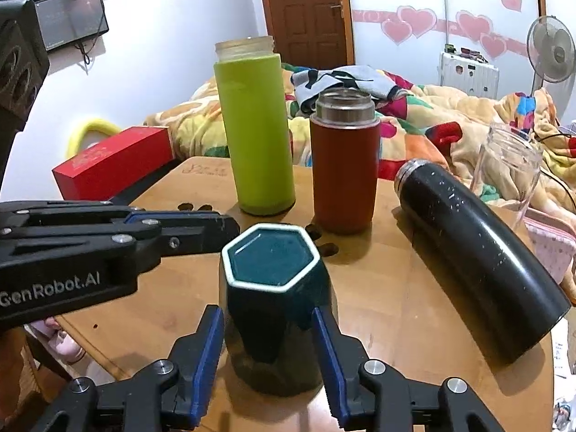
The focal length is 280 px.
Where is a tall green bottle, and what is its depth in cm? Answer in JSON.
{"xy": [248, 76], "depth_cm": 20.0}
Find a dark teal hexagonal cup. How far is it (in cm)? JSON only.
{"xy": [274, 276], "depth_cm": 11.5}
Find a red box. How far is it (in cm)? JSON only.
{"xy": [111, 165], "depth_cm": 51.5}
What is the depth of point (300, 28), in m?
2.092
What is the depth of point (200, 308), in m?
0.218
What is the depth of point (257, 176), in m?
0.266
